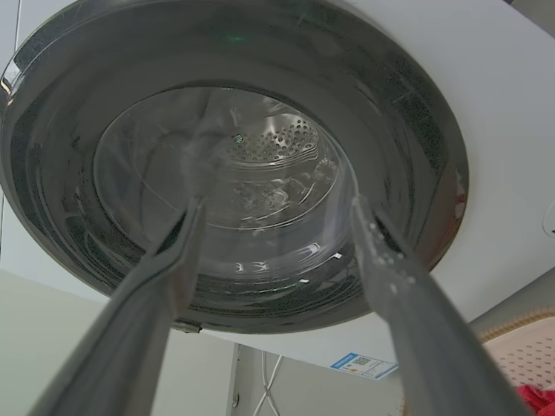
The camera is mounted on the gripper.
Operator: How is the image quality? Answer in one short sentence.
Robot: The image is somewhat soft, and the gripper fingers up close are blurry.
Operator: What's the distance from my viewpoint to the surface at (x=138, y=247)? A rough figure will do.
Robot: 49 cm.
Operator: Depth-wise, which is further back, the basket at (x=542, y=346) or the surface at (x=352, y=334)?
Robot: The surface at (x=352, y=334).
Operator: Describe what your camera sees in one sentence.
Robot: Two gripper fingers point at the closed round door of a front-loading washing machine, with part of a perforated basket holding something red at the lower right.
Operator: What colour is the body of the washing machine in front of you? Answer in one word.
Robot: White
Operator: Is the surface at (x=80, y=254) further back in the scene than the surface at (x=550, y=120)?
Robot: Yes.
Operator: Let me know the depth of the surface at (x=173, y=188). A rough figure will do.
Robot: 49 cm.
